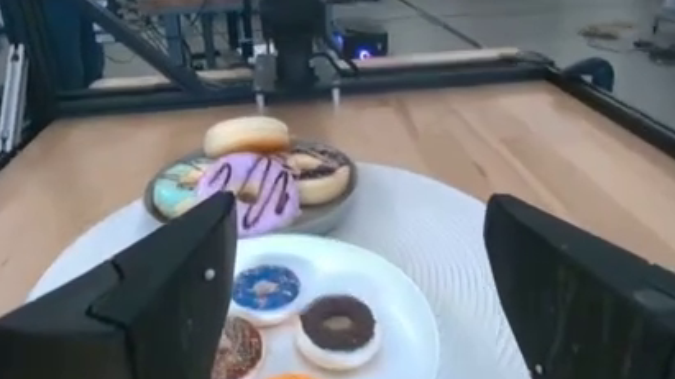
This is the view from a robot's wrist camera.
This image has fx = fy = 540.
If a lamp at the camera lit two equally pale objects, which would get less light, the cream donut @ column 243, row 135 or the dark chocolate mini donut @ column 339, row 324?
The cream donut
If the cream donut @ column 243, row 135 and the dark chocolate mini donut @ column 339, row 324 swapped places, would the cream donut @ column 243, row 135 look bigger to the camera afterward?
Yes
